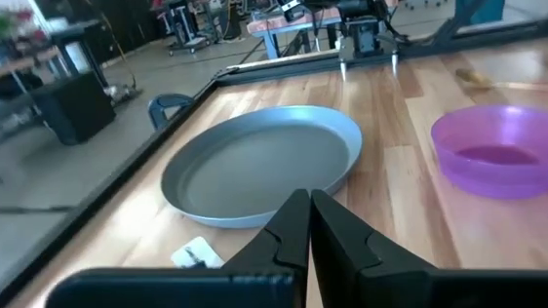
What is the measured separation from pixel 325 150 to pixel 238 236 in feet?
0.546

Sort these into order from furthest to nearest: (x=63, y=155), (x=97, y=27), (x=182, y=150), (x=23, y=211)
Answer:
(x=97, y=27) → (x=63, y=155) → (x=23, y=211) → (x=182, y=150)

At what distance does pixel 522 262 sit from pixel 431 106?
0.287 metres

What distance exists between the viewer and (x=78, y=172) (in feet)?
8.852

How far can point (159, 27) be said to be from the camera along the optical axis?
16.626 feet

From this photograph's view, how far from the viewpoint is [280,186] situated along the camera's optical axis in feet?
1.231

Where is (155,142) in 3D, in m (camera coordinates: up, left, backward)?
(0.020, 0.206, -0.558)

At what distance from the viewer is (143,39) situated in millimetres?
4883

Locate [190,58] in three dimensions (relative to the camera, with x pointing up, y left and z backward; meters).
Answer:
(1.477, 1.293, -4.927)

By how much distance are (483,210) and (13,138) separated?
4.374 m

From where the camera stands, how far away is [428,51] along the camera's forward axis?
0.655m

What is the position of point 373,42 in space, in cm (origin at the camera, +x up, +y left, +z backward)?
(24.0, -21.5, -66.7)

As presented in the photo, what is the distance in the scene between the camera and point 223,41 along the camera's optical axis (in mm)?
5276

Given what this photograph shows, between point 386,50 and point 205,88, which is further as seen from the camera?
point 205,88

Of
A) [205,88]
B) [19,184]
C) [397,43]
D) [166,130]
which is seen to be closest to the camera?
[166,130]

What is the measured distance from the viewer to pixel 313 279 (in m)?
0.261

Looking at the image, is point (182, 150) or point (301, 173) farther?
point (182, 150)

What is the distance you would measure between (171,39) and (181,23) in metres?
0.350

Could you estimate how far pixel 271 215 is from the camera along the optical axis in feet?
1.019

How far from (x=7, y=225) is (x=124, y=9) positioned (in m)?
3.580

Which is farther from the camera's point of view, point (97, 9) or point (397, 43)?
point (97, 9)

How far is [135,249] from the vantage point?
0.343 metres

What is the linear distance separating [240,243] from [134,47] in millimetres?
5183
